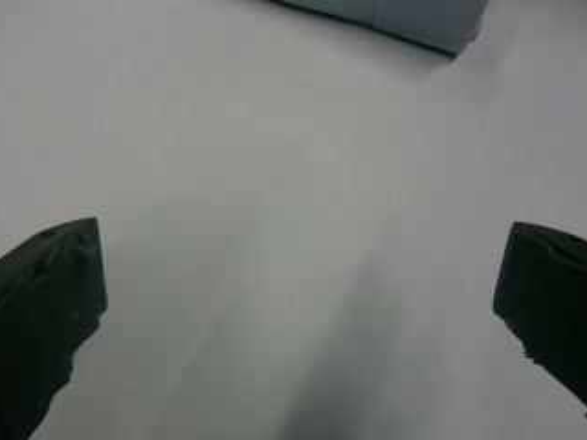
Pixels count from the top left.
(1) Quick one: the point at (314, 79) or the point at (276, 182), which is farther out from the camera?
Solution: the point at (314, 79)
(2) Which one is more in the foreground, the point at (24, 209) or the point at (560, 248)?
Solution: the point at (560, 248)
(3) Going by depth from the camera, is the point at (459, 32) the nearer one relative to the point at (545, 380)? (yes/no)
Solution: no
